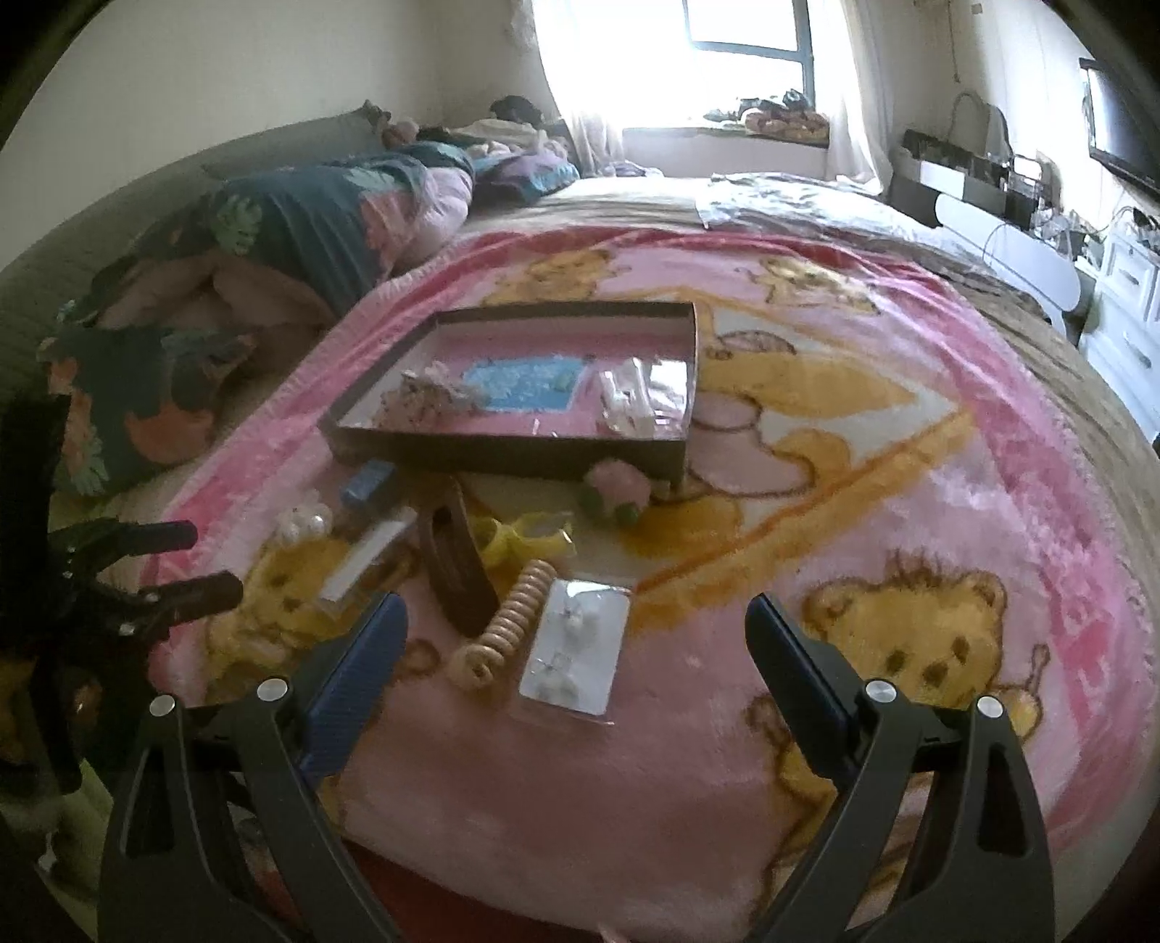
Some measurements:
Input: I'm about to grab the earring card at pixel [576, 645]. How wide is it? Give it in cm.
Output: Around 4.1 cm across.
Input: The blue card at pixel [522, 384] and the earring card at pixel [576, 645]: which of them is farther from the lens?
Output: The blue card is further away.
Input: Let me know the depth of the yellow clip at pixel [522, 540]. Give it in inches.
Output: I'd say 9.7 in.
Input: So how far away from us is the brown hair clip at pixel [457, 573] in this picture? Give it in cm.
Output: The depth is 23.1 cm.
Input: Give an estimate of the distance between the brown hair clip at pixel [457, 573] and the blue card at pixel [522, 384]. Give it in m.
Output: Close to 0.212 m.
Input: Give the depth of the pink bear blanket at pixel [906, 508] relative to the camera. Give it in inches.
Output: Depth: 9.6 in.
